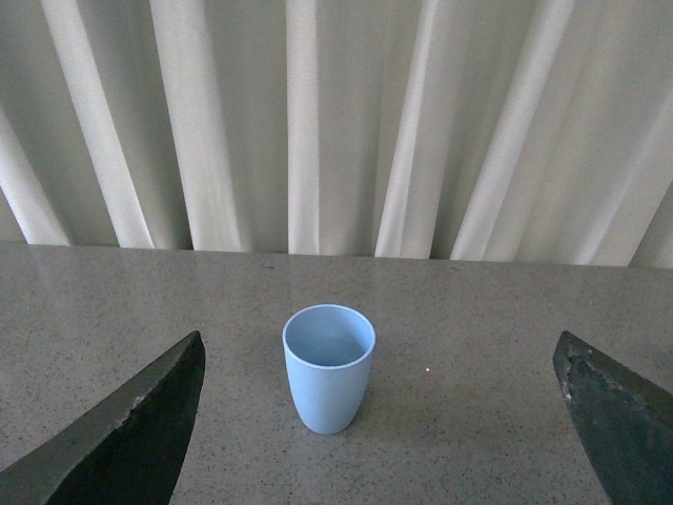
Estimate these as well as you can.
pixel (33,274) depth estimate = 614 millimeters
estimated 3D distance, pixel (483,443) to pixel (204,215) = 476 millimeters
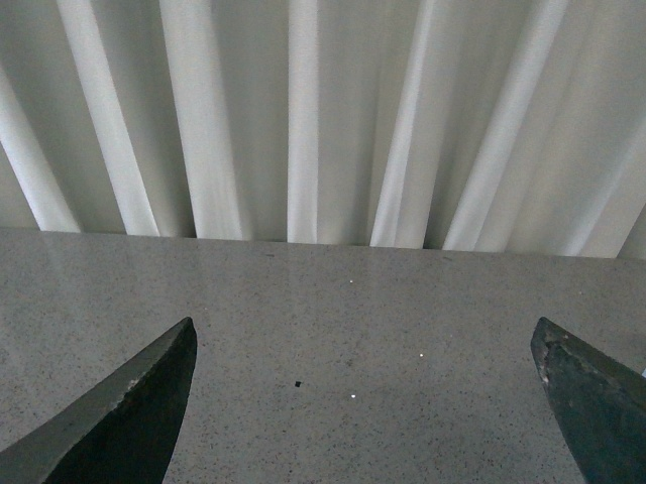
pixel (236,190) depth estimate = 610 millimeters
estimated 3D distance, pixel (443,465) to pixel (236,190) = 448 millimeters
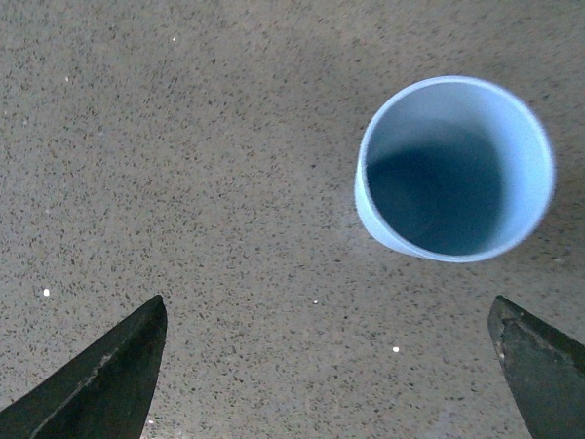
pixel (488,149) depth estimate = 194 millimeters
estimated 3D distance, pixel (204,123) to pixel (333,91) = 96 millimeters
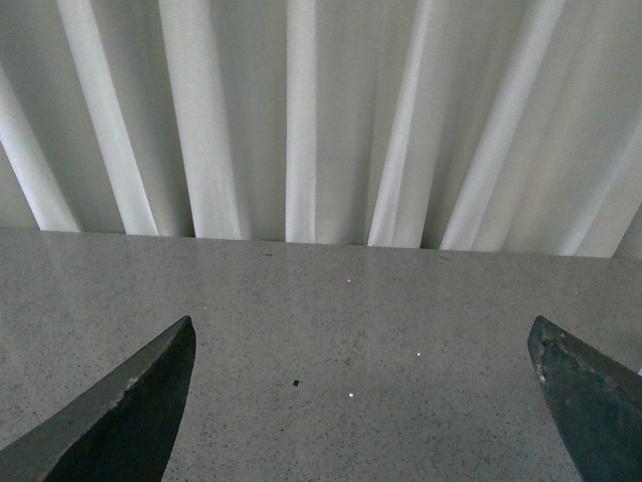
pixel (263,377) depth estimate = 429 millimeters
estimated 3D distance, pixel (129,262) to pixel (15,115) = 256 millimeters
